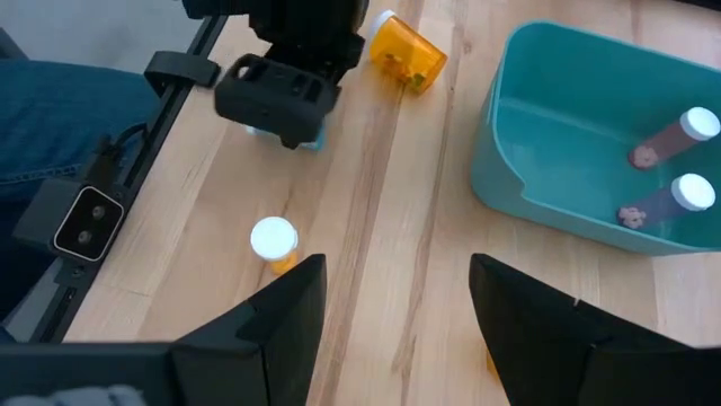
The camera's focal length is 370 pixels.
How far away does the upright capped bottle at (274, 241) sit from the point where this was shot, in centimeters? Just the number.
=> 21.5
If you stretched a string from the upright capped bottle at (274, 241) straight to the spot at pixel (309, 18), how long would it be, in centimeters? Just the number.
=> 12.8
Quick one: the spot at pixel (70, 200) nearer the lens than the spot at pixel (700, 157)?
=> Yes
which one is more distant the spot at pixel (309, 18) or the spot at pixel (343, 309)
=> spot at pixel (343, 309)
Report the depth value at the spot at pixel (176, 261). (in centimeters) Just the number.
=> 26.5
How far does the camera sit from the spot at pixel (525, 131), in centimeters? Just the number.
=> 33.5
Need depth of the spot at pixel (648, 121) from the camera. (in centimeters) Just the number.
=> 32.3
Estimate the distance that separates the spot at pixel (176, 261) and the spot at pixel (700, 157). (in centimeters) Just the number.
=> 42.6
